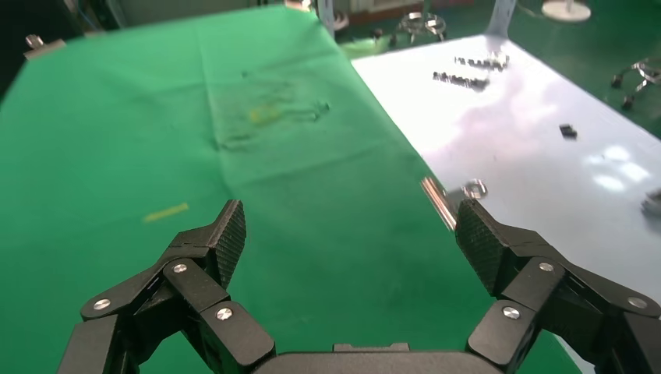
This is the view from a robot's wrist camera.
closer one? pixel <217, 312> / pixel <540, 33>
pixel <217, 312>
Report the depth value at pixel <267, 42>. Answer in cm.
about 66 cm
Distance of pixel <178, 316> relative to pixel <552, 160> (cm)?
about 55 cm
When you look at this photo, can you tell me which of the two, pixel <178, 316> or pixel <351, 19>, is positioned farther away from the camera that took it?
pixel <351, 19>
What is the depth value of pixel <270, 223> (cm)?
about 38 cm
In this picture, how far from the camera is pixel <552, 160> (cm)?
about 50 cm
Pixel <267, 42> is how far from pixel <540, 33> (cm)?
about 226 cm
